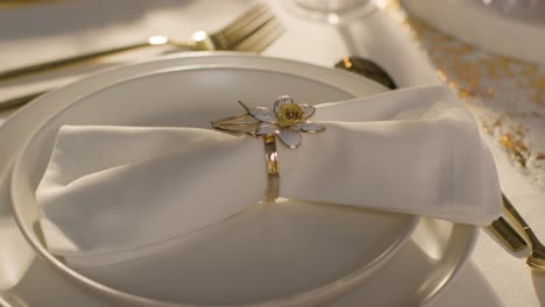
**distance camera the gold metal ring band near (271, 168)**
53.0 cm or so.

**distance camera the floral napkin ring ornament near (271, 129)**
53.4 cm or so.

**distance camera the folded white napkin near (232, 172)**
52.9 cm or so.

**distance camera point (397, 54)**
76.3 cm or so.

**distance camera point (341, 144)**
54.5 cm or so.

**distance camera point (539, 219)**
59.4 cm or so.

